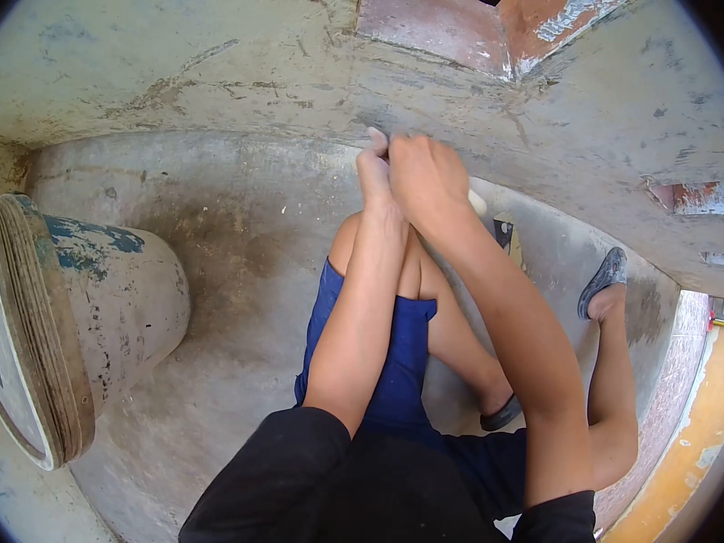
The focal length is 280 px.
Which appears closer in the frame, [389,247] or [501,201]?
[389,247]

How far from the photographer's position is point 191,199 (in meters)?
0.437

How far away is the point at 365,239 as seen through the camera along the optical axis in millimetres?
327

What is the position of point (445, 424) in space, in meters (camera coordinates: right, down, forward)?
(0.193, 0.346, 0.543)

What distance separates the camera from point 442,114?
29.2cm

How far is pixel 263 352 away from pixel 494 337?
15.48 inches

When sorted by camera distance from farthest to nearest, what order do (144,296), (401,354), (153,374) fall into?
(153,374)
(401,354)
(144,296)

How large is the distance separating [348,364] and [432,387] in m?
0.305

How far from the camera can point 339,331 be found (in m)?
0.329

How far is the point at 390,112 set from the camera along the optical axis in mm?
318

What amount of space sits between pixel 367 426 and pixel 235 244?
1.201 feet

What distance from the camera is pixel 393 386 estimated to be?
0.390 m

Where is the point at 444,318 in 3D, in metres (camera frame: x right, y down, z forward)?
(0.132, 0.075, 0.430)

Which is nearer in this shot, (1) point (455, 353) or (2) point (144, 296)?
(2) point (144, 296)

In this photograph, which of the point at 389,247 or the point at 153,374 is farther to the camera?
the point at 153,374

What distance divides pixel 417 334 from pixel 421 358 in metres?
0.057

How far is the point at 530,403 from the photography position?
241mm

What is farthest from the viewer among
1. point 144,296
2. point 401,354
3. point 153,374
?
point 153,374

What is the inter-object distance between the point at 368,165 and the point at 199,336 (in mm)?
428

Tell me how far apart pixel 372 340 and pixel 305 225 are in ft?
0.790

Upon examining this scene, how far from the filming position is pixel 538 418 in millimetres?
224

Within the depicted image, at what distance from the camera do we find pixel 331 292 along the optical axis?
37.0 centimetres

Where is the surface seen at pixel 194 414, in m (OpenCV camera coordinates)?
(-0.361, 0.314, 0.467)
